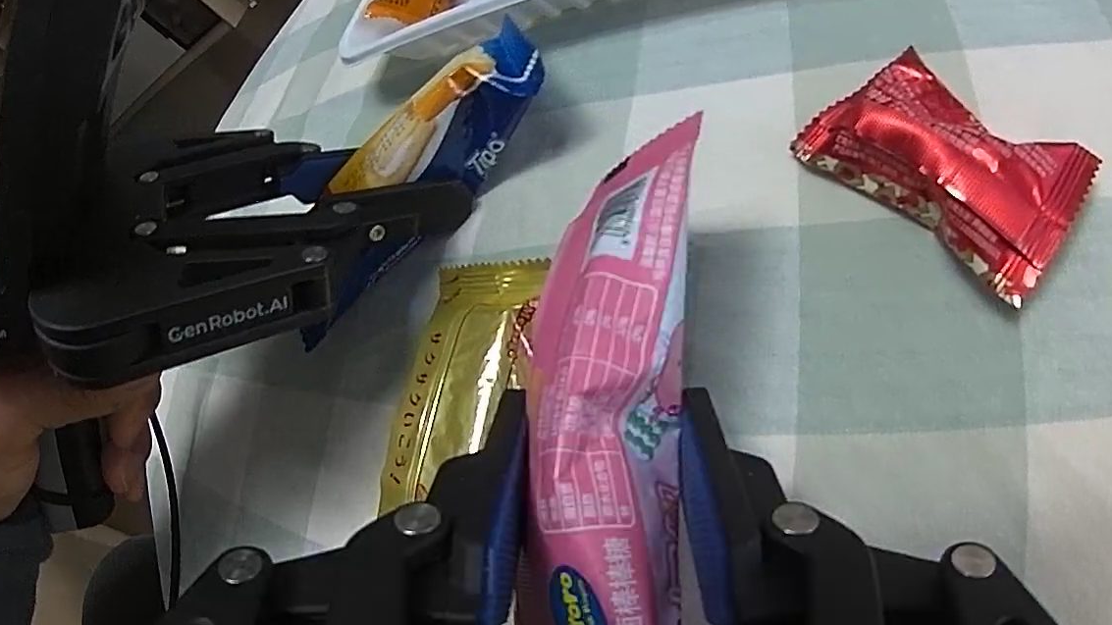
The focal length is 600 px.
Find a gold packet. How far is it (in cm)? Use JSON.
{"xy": [453, 359], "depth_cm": 15.7}
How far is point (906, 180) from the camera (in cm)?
13.0
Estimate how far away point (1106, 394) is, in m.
0.094
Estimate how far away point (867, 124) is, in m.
0.135
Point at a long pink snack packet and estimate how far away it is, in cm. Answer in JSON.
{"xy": [610, 359], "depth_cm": 10.0}
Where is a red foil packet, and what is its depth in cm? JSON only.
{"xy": [945, 172], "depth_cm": 11.8}
